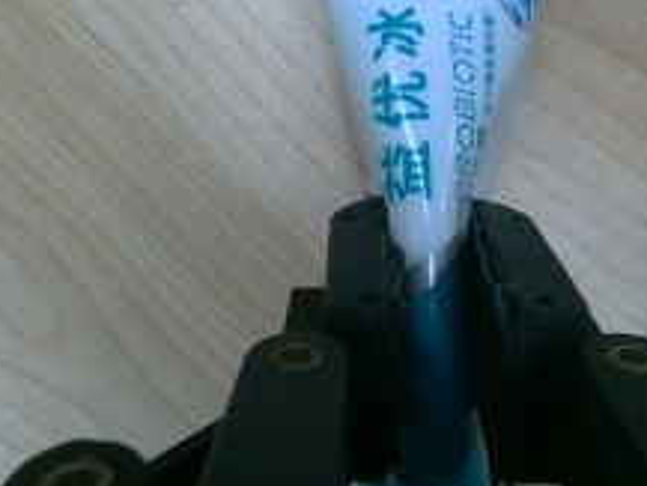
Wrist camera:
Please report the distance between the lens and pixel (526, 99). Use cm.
12.1 centimetres
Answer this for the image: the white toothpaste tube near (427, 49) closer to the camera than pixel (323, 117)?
yes
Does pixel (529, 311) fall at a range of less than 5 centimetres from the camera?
no
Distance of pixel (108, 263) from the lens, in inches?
5.0 inches
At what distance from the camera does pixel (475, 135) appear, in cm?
8.7 centimetres
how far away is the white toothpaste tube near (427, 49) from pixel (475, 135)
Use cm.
1.3 centimetres
